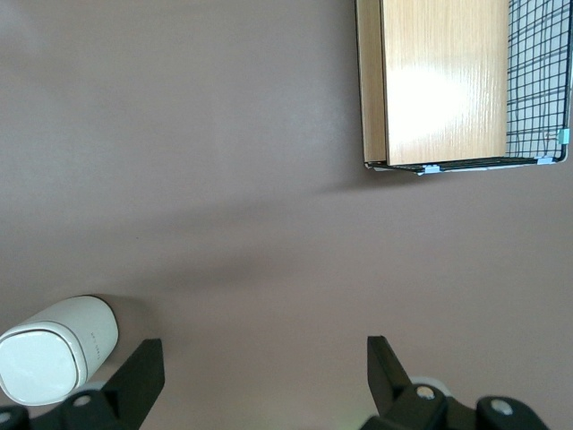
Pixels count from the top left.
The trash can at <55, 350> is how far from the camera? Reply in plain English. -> Roughly 511 mm from the viewpoint.
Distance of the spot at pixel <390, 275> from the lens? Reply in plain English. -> It's about 639 mm away.
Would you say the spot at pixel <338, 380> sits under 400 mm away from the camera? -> no
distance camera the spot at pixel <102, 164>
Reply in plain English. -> I'd say 603 mm.
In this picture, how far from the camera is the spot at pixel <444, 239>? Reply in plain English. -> About 629 mm.
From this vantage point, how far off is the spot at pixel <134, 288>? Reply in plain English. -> Its depth is about 640 mm.
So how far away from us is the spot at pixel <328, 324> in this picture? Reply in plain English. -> Maybe 654 mm.
